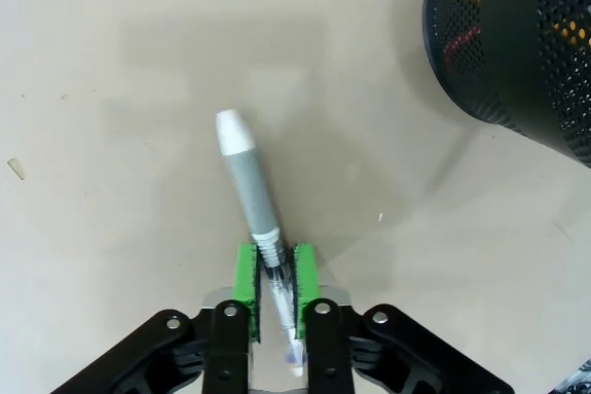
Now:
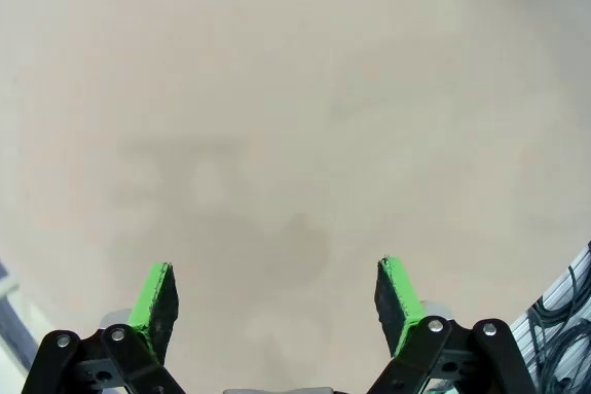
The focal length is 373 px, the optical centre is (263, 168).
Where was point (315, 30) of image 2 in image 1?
[87, 318]
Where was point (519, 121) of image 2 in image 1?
hidden
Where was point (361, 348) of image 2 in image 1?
out of view
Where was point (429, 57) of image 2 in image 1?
hidden
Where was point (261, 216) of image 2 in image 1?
out of view
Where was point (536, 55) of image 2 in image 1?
[453, 305]
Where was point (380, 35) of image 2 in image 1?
hidden
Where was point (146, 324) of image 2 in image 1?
on the gripper
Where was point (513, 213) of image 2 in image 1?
out of view
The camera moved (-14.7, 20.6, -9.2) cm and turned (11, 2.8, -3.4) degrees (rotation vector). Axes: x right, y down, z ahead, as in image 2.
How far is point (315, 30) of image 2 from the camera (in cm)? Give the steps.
Match in image 1: (87, 318)
Lens distortion: too large to triangulate
Depth by eye ≈ 24.8 cm
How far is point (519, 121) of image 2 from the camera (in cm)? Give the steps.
Match in image 1: hidden, so can't triangulate
Depth by eye ≈ 25.6 cm
